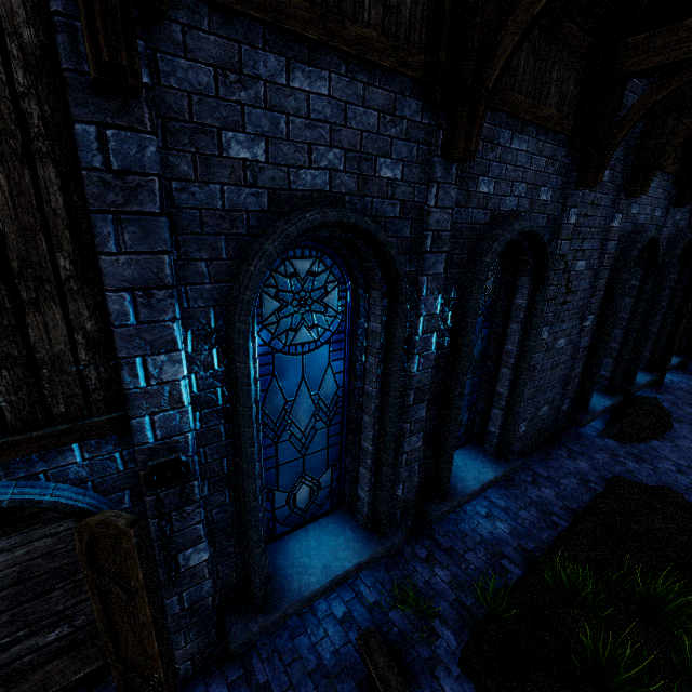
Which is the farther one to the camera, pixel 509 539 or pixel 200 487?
pixel 509 539

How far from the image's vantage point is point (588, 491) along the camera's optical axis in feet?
21.6

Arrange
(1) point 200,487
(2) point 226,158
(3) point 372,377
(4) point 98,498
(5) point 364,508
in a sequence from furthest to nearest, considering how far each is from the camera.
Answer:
(5) point 364,508 > (3) point 372,377 > (1) point 200,487 > (4) point 98,498 > (2) point 226,158

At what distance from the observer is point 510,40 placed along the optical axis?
116 inches

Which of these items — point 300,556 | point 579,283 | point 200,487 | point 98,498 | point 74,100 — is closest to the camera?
point 74,100

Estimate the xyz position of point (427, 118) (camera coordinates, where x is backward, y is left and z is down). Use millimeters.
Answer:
(-3439, -811, -2263)

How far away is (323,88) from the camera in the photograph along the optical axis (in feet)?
9.11

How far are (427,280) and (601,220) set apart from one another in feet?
15.0

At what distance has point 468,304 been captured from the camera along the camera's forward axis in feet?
14.5

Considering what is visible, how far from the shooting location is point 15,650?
3855 mm

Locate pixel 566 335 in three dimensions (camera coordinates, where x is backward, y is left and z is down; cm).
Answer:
(-686, -436, -20)

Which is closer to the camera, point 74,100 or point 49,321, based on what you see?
point 74,100

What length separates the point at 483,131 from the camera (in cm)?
393

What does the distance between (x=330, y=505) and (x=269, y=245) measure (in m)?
3.79

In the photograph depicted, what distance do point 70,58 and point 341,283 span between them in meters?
2.63

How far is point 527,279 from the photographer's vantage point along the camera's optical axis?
17.6 ft

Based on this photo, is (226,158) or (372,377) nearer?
(226,158)

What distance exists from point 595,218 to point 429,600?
6.68 meters

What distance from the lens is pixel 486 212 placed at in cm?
437

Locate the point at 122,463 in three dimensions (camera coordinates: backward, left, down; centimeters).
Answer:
(-283, 183, 96)

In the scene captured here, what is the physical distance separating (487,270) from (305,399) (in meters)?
2.72

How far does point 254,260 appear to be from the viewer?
266 cm

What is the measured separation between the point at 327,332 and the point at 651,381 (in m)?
11.5
